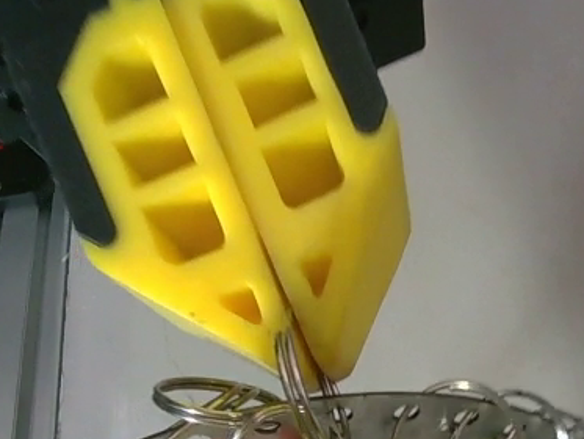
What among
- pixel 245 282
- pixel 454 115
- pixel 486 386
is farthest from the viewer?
pixel 454 115

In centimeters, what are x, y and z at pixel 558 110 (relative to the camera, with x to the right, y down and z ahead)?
(16.2, -6.6, 37.6)

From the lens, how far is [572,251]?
31.4 cm

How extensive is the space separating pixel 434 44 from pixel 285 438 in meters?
0.37

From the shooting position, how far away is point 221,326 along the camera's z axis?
0.09 m

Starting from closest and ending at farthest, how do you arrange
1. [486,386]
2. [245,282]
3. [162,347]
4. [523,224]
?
1. [245,282]
2. [486,386]
3. [162,347]
4. [523,224]

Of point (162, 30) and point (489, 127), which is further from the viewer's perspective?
point (489, 127)

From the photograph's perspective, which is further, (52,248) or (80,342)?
(52,248)

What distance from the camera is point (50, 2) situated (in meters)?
0.11

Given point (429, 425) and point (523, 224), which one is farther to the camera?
point (523, 224)

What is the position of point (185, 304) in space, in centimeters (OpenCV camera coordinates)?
(-1.6, 1.3, 9.1)

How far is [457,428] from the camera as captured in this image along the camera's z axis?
0.363 feet

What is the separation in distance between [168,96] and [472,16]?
0.39m

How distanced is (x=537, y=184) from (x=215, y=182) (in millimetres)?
294

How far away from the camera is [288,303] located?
0.293ft

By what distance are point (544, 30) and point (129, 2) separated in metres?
0.39

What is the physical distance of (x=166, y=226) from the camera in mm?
95

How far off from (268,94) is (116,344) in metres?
0.25

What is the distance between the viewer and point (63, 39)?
0.10 m

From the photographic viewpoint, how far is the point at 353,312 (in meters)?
0.09

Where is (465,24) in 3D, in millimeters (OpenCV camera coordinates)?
(121, -134, 436)

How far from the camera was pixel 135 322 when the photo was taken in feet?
1.04

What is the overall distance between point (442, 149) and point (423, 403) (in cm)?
27.6
